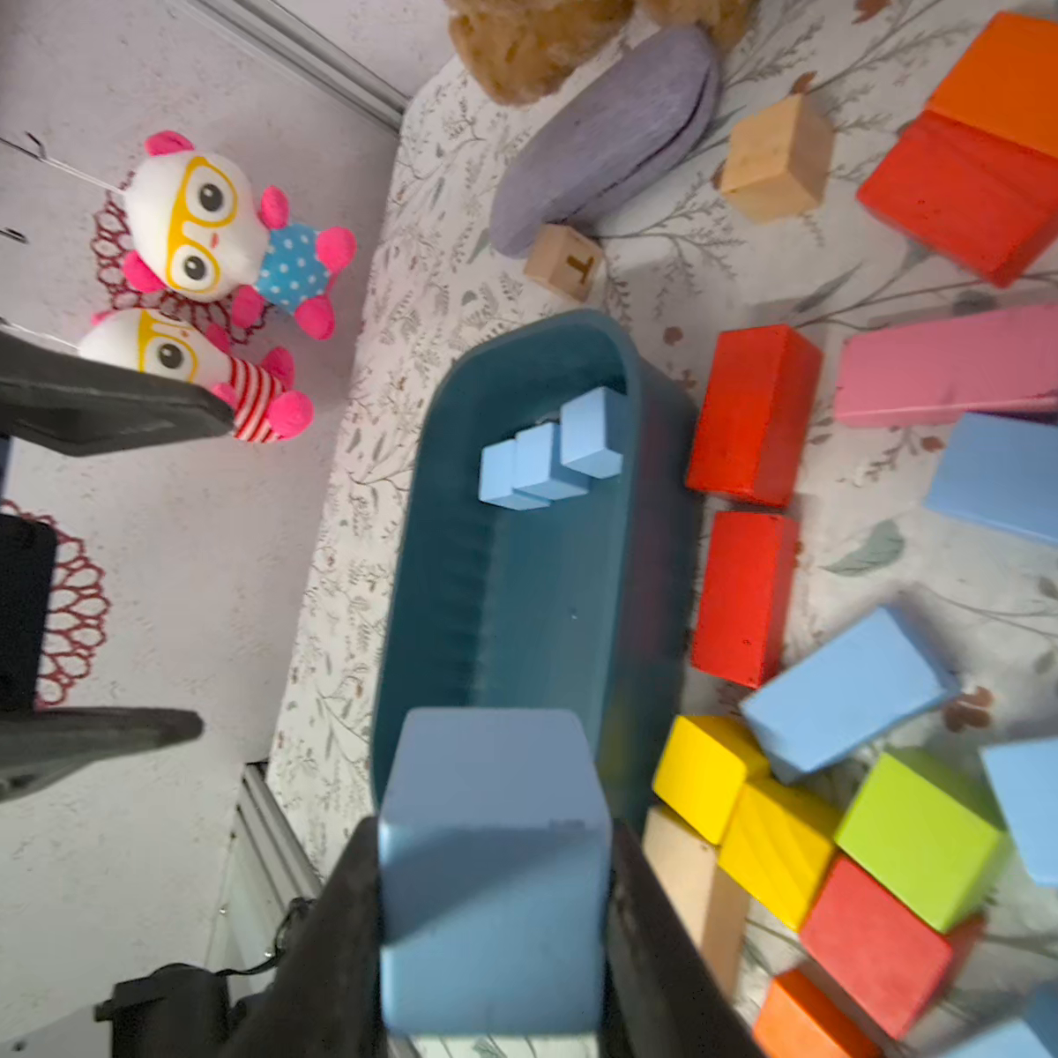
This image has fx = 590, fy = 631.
How long would a straight line from the tan letter cube at [562, 262] to the light-blue block at [490, 870] be (cm)? Answer in a sentence.
=> The segment joining the tan letter cube and the light-blue block has a length of 31.8 cm.
Give the depth of the light-blue block relative to the camera. In cm, please. Answer in a sentence.
=> The distance between the lens and the light-blue block is 7.3 cm.
What is the depth value of the tan letter cube (cm)? Answer in a sentence.
=> The tan letter cube is at a depth of 33.5 cm.
